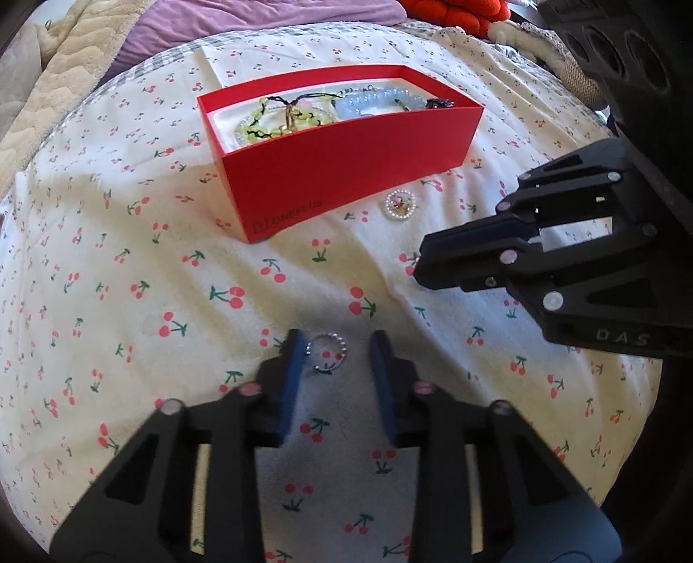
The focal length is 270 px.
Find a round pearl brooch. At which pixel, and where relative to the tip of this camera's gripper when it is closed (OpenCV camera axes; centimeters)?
(400, 204), offset (4.1, -7.7, 2.7)

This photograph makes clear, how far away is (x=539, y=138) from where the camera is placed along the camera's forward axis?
0.24 metres

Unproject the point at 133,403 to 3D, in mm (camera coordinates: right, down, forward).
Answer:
(-97, 63, 90)

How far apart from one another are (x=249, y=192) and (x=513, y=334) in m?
0.15

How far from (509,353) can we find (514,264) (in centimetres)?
6.3

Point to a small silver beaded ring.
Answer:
[327, 353]

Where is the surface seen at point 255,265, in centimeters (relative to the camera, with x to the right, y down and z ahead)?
(-3.9, -0.4, 12.8)

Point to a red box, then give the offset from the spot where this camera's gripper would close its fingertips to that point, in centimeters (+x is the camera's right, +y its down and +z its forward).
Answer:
(346, 164), offset (0.6, -9.1, -0.1)

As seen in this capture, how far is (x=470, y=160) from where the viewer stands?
0.617 ft

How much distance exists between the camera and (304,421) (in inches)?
3.85

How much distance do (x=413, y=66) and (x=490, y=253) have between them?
34.3 cm

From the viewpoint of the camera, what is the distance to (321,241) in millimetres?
142

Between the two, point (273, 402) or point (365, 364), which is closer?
point (273, 402)

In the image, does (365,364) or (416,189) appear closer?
(365,364)

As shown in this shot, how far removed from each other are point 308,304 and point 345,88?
0.17m

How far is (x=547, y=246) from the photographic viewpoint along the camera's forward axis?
5.80 inches

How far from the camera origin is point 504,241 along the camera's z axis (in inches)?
3.57

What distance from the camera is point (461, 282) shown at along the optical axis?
0.336 feet

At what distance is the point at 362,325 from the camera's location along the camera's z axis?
12.1 cm
